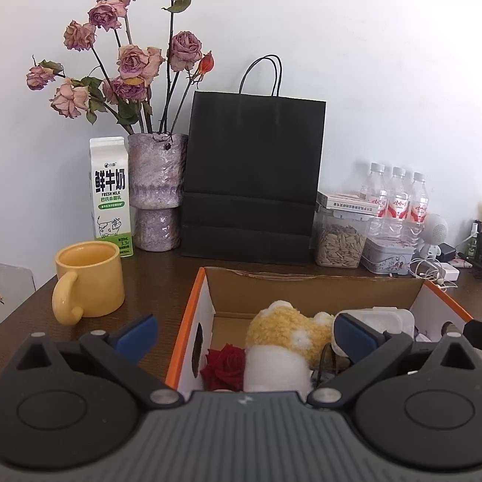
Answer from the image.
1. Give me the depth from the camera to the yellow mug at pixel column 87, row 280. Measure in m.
around 0.301 meters
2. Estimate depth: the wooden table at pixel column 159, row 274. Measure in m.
around 0.462 meters
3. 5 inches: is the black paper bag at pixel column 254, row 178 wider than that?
yes
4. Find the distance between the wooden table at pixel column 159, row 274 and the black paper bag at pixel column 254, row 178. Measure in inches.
around 9.7 inches
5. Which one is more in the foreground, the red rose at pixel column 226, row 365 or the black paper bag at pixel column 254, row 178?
the red rose
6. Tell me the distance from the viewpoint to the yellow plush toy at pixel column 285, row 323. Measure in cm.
around 22.7 centimeters
